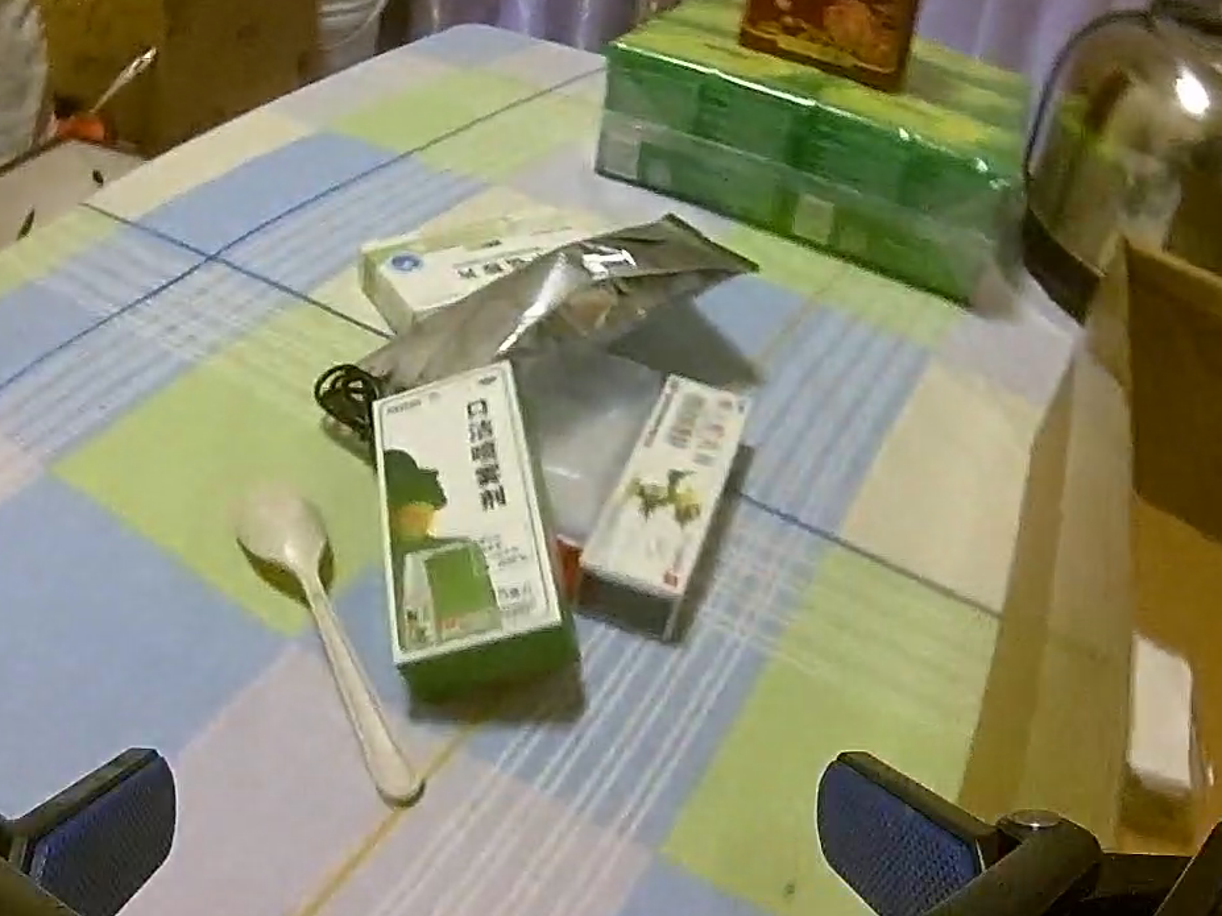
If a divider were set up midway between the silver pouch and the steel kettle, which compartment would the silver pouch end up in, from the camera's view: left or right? left
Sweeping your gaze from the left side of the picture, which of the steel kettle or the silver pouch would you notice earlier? the silver pouch
